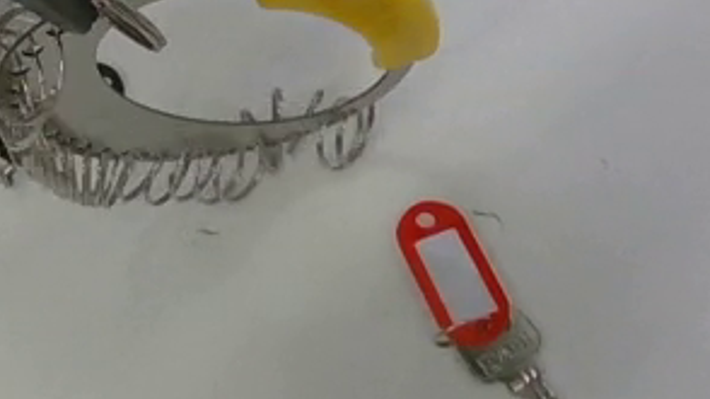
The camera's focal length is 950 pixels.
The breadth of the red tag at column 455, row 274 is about twenty-three millimetres.
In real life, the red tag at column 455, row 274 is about forty-eight millimetres long.
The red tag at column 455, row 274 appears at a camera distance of two hundred eighty-five millimetres.
